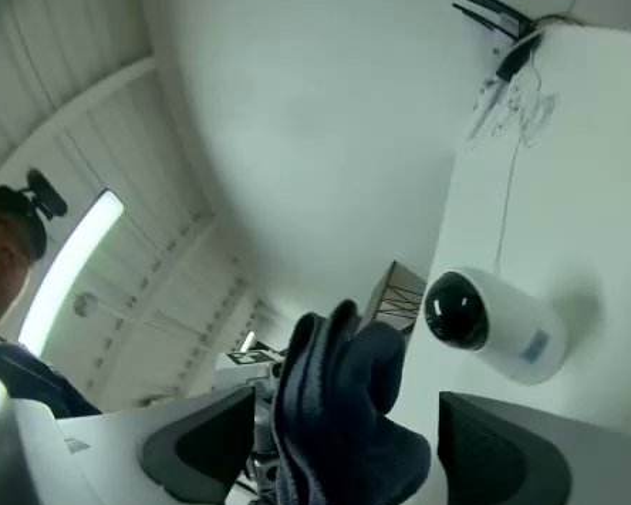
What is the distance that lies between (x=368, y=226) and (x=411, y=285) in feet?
2.067

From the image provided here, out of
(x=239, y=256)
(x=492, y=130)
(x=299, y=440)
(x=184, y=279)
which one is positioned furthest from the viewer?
(x=239, y=256)

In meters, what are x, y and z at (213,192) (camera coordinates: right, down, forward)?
(-1.043, -0.626, 2.158)

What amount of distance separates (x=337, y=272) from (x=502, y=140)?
1894 millimetres

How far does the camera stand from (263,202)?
74.17 inches

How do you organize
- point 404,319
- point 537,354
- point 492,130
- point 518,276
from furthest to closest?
point 404,319
point 492,130
point 518,276
point 537,354

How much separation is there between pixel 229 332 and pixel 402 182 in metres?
4.071

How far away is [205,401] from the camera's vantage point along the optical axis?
58 mm

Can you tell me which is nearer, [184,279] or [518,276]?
[518,276]

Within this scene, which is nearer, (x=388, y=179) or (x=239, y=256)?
(x=388, y=179)

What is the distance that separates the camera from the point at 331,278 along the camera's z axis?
233.0 centimetres

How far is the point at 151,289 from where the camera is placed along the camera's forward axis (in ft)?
6.758

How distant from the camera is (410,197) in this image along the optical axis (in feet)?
3.781

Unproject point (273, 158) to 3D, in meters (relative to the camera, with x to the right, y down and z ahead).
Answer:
(-0.290, -0.639, 1.447)

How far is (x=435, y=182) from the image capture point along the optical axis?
100.4 cm

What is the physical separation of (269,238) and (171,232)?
42.54 inches

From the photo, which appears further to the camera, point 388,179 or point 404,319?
point 404,319

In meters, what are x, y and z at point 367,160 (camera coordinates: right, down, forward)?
(0.270, -0.510, 1.129)

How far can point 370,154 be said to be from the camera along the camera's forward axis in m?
1.096

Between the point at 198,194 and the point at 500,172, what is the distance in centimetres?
262.7

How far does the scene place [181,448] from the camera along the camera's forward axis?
0.037 metres

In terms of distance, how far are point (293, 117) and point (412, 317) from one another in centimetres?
205.0

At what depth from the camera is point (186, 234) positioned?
2381 mm
